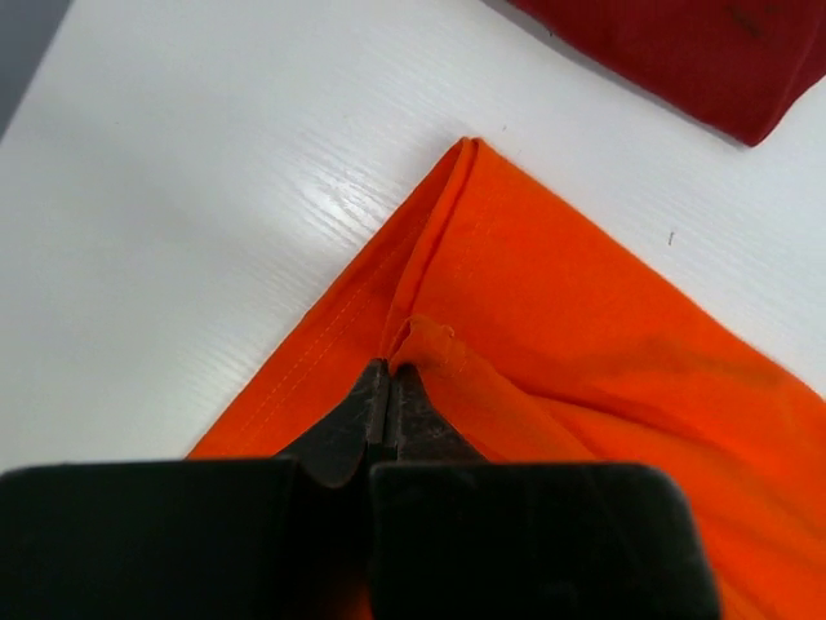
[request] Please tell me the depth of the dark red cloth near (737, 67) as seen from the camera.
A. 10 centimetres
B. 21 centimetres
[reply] B
